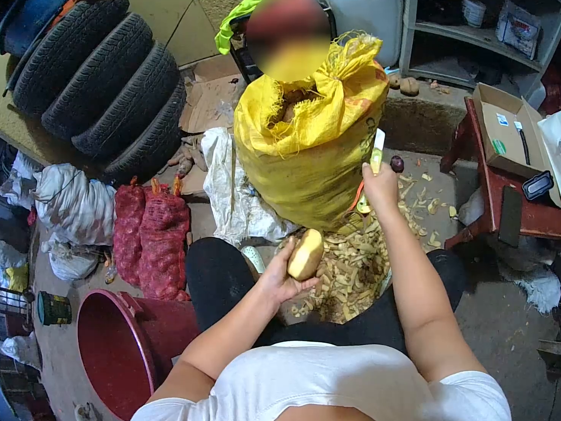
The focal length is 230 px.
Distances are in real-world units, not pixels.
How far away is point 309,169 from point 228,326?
41.0 centimetres

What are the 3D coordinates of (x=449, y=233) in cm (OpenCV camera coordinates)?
(67.7, 8.5, 75.7)

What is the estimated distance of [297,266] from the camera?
392mm

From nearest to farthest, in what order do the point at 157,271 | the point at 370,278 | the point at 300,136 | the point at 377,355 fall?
1. the point at 377,355
2. the point at 300,136
3. the point at 370,278
4. the point at 157,271

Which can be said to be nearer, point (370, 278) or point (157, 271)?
point (370, 278)

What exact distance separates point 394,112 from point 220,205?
716 millimetres

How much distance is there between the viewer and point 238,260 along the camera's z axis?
53.5 centimetres

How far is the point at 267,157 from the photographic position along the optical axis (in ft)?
1.902

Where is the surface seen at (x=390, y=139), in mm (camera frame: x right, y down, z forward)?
(446, -299, 859)

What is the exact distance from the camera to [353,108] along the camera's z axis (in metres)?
0.470

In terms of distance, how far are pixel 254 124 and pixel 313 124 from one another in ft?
0.564

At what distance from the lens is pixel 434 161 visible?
2.863 feet

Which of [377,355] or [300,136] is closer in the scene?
[377,355]

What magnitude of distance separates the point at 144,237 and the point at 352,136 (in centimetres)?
96.2

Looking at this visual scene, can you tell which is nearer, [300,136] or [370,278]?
[300,136]

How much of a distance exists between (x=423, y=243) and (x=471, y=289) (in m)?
0.296

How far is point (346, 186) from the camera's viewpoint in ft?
2.114

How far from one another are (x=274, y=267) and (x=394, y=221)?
0.715ft

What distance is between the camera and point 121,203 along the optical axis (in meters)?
1.049

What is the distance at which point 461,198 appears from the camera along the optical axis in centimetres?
77.8

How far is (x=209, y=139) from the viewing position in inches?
32.08

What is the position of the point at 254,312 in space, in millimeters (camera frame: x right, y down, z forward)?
(-46, 169, 363)

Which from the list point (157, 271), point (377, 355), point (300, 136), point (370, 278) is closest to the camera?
point (377, 355)
